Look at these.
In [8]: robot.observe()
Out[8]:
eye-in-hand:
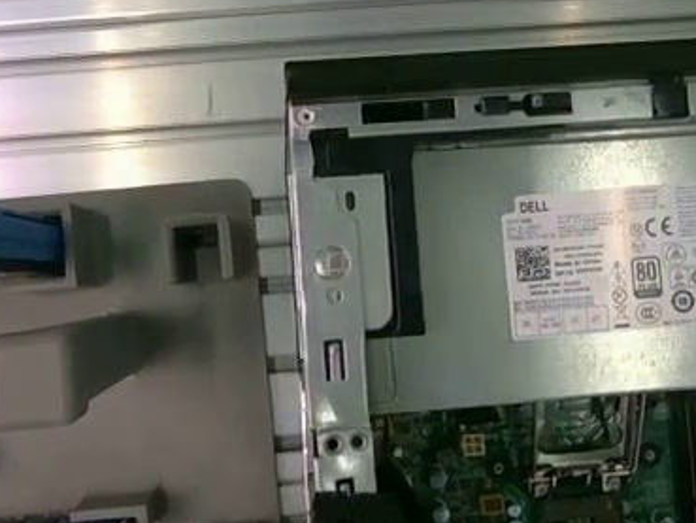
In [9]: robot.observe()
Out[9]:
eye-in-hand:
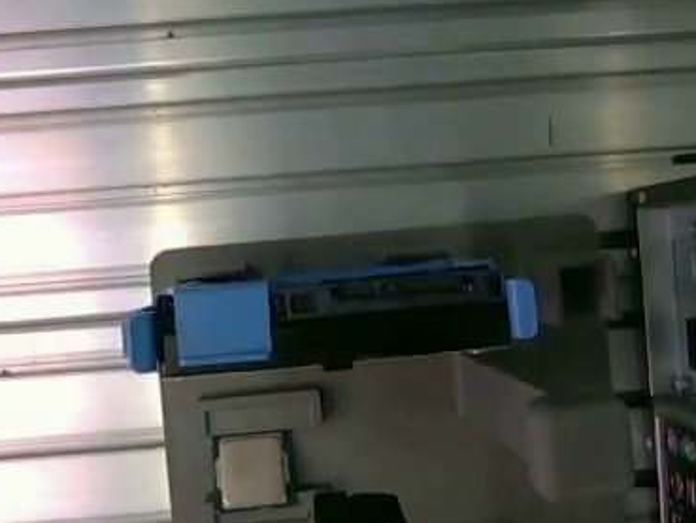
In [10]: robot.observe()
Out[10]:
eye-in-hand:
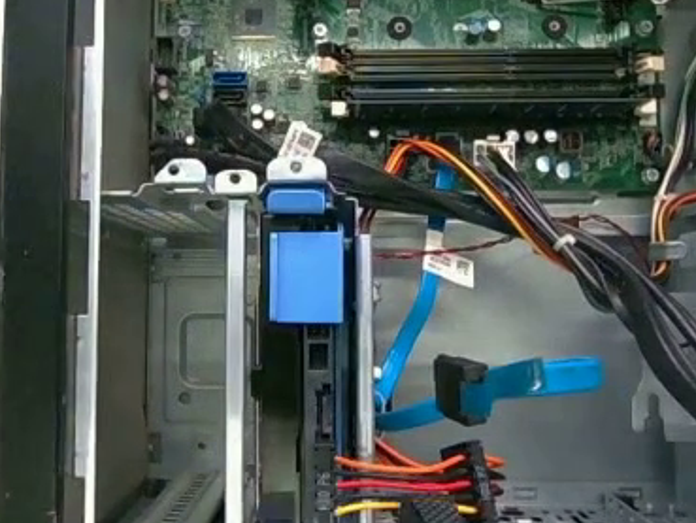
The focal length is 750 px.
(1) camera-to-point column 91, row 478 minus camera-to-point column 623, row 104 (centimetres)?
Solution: -13.5 centimetres
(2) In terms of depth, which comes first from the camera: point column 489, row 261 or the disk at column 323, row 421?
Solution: the disk at column 323, row 421
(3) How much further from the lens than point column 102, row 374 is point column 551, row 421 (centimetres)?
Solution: 8.9 centimetres
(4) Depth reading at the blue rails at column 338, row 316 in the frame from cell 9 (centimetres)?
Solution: 21.3 centimetres
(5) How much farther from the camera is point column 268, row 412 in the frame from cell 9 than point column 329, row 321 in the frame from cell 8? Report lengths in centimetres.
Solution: 14.5 centimetres
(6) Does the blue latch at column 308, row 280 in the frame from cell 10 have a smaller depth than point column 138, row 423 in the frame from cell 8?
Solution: yep
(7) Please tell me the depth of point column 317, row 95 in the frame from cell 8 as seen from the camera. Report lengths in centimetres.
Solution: 20.9 centimetres
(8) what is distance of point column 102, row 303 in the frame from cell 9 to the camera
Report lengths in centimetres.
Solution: 36.0 centimetres
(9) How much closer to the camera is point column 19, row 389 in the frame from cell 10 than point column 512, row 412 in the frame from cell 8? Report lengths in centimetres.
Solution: 17.0 centimetres
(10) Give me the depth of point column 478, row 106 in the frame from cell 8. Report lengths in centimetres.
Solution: 21.4 centimetres
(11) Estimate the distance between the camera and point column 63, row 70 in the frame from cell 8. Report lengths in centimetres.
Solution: 37.1 centimetres
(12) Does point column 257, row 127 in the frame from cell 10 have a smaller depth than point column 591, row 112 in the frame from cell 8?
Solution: nope
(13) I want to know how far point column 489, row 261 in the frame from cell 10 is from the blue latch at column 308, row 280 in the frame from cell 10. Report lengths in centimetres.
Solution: 18.1 centimetres
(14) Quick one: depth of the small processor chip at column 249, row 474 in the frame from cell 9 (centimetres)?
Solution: 34.9 centimetres
